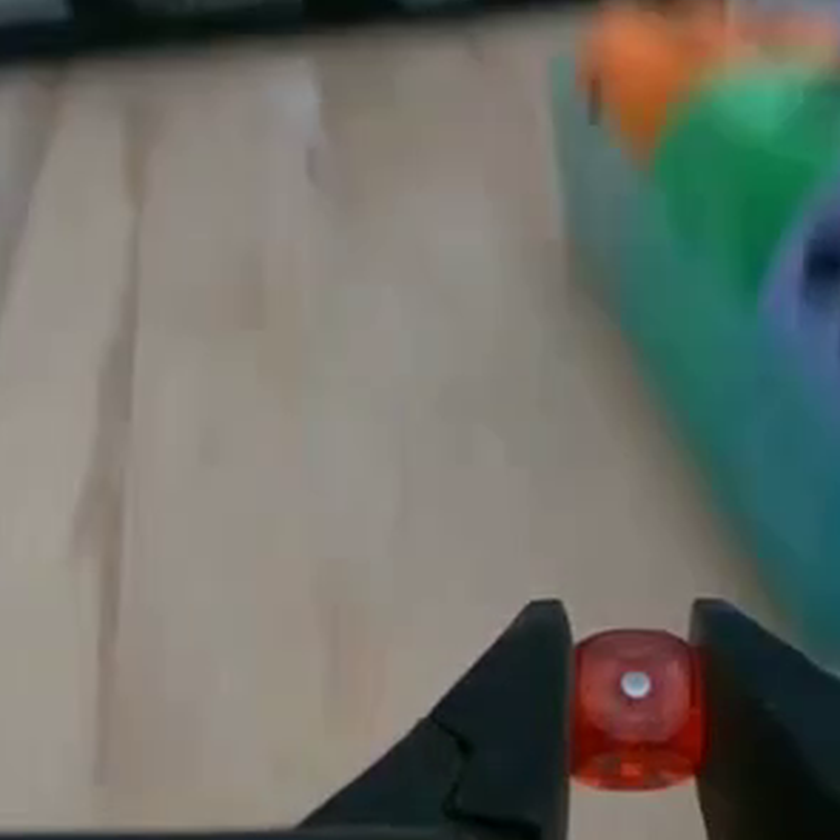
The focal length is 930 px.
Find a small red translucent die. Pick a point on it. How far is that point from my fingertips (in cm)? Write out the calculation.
Where the fingertips would meet: at (625, 646), depth ≈ 10.9 cm
Small red translucent die: at (633, 713), depth ≈ 9.2 cm
Ahead = object depth - fingertip depth = 9.2 - 10.9 = -1.7 cm
Right of the fingertips ≈ -0.1 cm
Down from the fingertips ≈ 0.4 cm
Straight-line distance = √(ahead² + right² + down²) = √((-1.7)² + (-0.1)² + 0.4²) = 1.7 cm
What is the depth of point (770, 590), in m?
0.221
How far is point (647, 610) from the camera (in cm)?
21.7
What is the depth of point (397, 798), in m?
0.062
